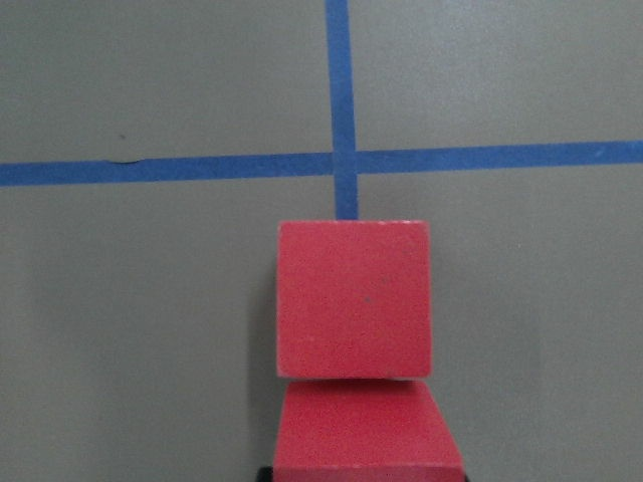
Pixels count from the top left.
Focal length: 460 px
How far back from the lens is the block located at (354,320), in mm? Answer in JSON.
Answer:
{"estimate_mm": 151}
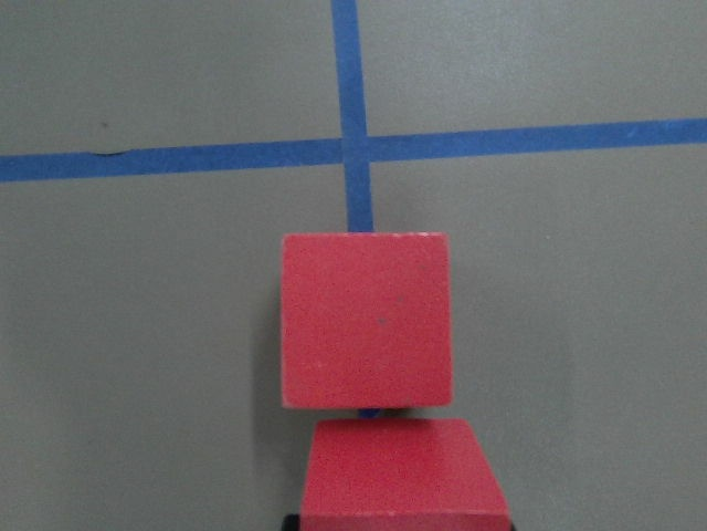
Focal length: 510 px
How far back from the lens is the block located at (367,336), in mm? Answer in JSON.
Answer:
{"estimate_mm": 149}
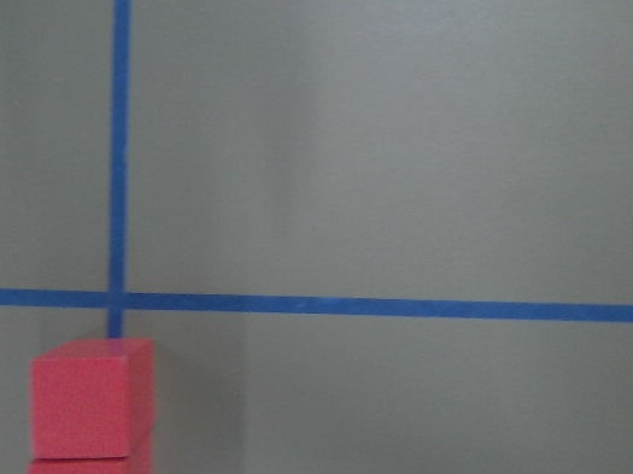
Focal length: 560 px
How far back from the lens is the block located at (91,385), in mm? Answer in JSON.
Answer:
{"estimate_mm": 280}
